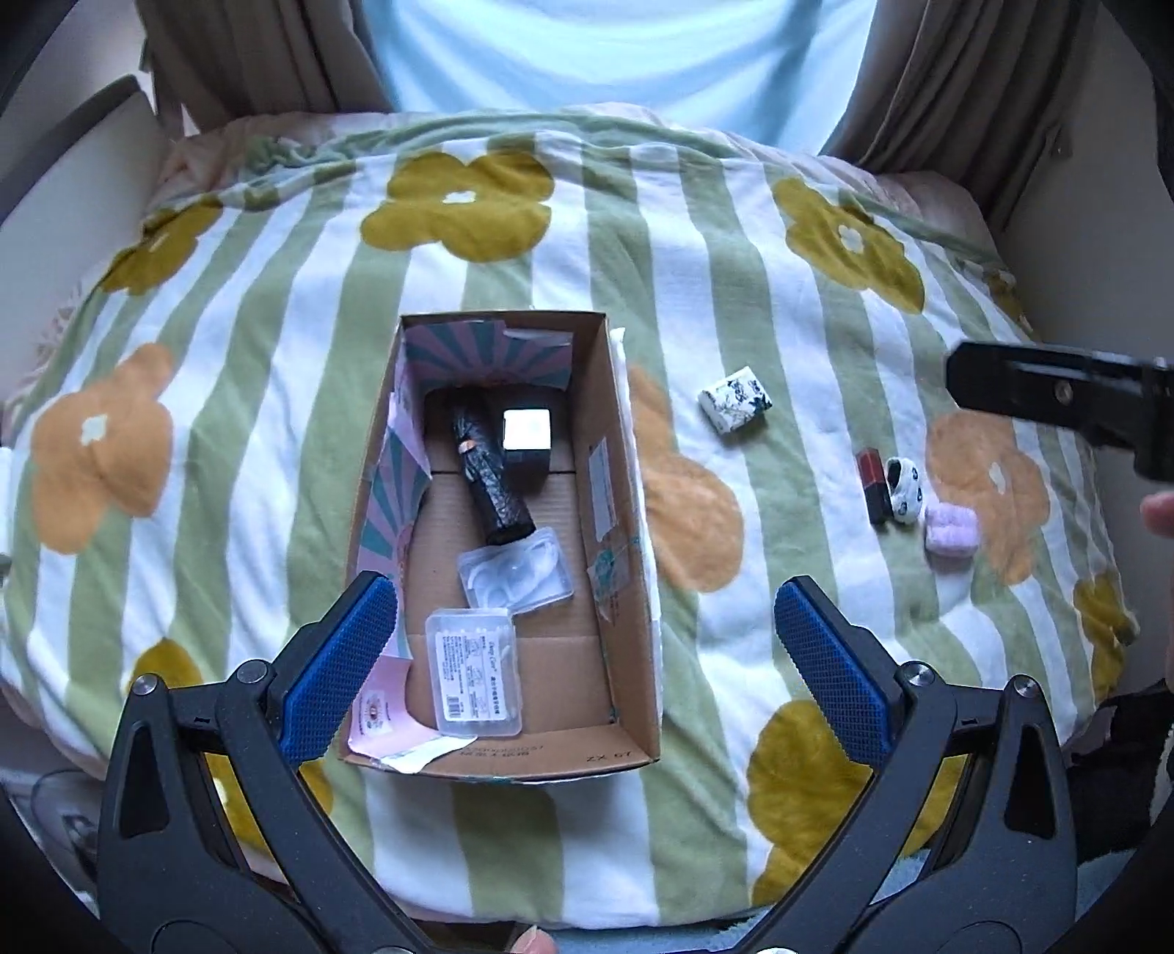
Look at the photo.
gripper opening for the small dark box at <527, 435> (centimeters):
3.9
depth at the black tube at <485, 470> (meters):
0.359
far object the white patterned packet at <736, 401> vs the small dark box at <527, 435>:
white patterned packet
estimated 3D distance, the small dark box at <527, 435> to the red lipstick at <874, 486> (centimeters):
36.9
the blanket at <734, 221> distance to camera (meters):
0.561
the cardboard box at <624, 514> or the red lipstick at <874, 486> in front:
cardboard box
